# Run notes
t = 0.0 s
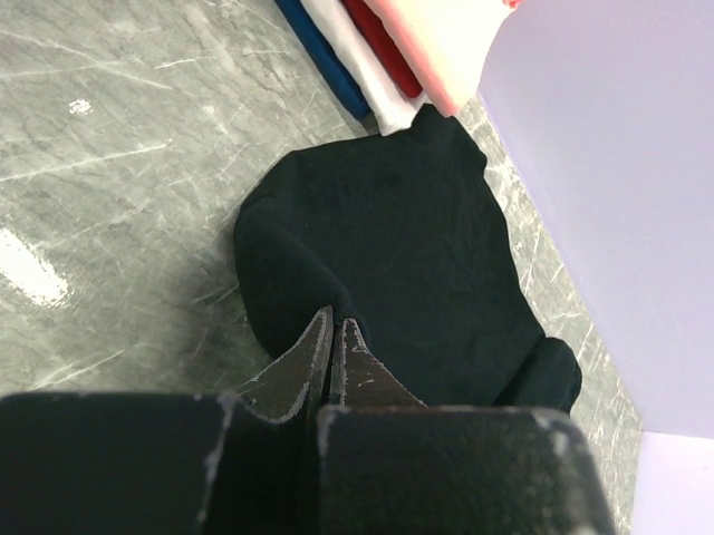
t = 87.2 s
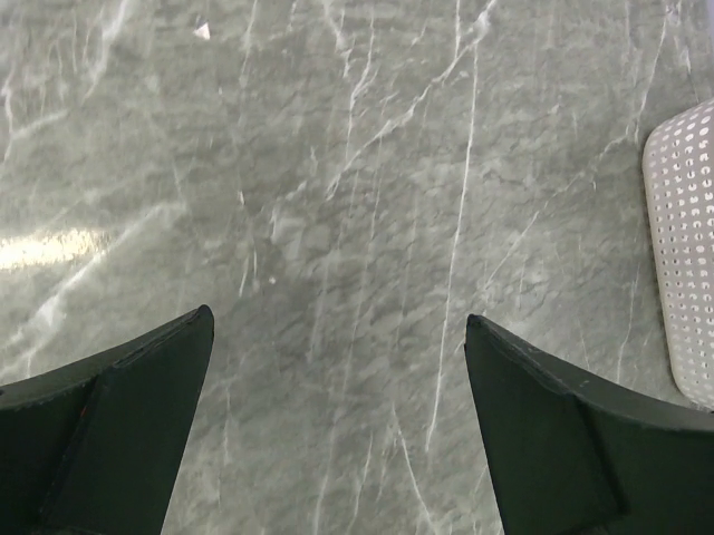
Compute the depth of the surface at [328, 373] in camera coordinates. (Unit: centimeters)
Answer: 29.5
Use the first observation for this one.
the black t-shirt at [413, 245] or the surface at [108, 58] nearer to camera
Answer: surface at [108, 58]
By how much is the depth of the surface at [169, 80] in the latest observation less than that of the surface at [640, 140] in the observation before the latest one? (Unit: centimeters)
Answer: 26.4
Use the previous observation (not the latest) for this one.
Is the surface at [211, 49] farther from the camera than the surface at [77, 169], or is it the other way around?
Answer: surface at [211, 49]
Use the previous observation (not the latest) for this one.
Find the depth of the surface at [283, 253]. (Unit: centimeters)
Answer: 23.3
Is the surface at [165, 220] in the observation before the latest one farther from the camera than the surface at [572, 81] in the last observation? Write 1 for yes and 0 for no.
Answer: 0
